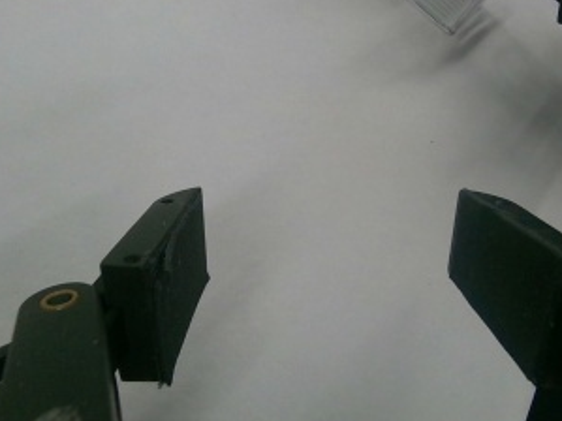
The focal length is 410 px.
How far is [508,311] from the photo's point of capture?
0.084 meters

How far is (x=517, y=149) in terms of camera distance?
281 millimetres

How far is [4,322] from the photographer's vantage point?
12.6 centimetres

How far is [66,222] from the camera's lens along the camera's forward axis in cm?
14.8

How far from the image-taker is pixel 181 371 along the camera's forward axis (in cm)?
13.8

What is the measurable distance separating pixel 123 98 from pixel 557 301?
6.92 inches

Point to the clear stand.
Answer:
(448, 0)

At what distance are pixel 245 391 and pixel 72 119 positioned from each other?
128mm

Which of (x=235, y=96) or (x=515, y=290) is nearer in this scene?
(x=515, y=290)

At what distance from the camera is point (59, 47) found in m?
0.182

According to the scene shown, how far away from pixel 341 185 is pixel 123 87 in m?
0.112

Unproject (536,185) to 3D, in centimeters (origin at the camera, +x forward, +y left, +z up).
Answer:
(26.8, -17.1, 1.7)

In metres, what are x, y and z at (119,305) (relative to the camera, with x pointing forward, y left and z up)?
(0.071, 0.028, -0.016)

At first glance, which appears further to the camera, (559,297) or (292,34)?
(292,34)

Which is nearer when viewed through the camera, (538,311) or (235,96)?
(538,311)

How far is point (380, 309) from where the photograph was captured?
17.8 cm

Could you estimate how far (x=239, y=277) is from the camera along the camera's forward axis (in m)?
0.162

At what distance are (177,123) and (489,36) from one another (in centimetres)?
30.1
